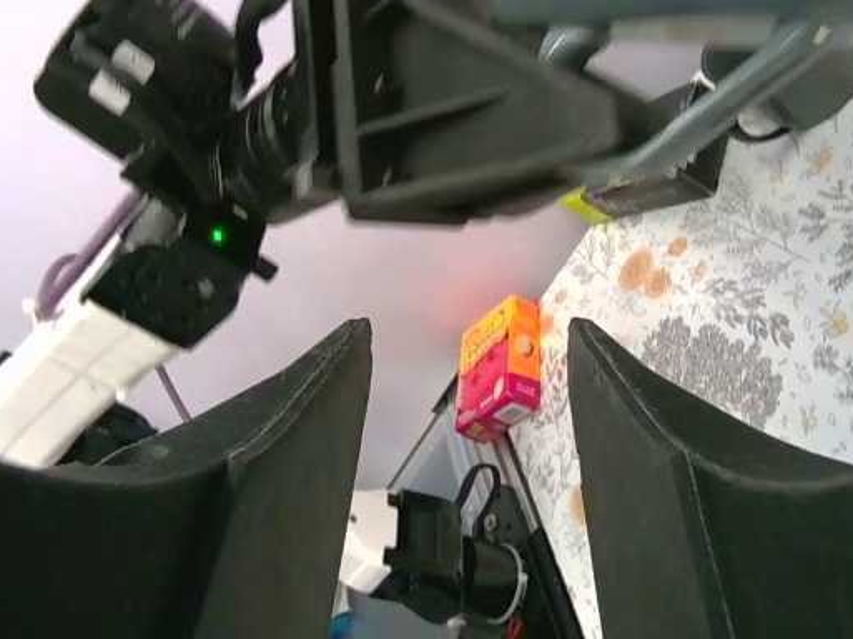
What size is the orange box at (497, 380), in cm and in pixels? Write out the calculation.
Physical size ≈ 14.6 cm
Edge pixels: (497, 307), (497, 436)
Size in the image = 436 - 307 = 129 px
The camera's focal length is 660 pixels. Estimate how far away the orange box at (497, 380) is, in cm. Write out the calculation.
Depth = focal length * physical size / size in the image = 660 * 14.6 / 129 = 74.7 cm
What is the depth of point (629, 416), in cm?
8.9
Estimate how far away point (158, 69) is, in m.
0.243
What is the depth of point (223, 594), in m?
0.064
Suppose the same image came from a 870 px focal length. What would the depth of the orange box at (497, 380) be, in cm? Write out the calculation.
Depth = focal length * physical size / size in the image = 870 * 14.6 / 129 = 98.5 cm
